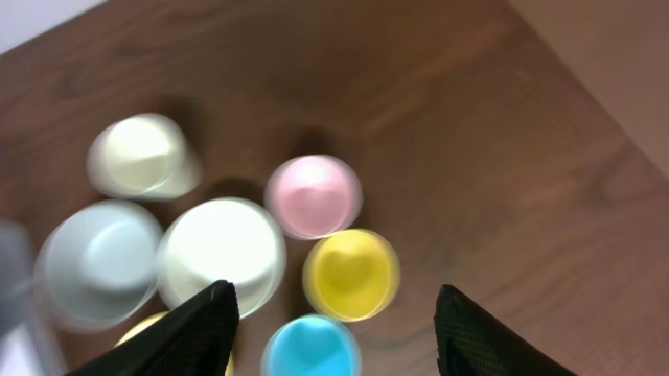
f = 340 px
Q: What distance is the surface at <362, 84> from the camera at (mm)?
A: 423 mm
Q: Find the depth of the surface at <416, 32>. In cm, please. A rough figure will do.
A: 44 cm
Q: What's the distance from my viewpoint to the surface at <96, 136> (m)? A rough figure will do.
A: 0.41 m
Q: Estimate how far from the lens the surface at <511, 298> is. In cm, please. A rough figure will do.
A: 37 cm
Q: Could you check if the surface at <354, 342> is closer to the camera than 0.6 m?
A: yes
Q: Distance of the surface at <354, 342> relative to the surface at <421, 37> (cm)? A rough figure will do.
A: 38 cm
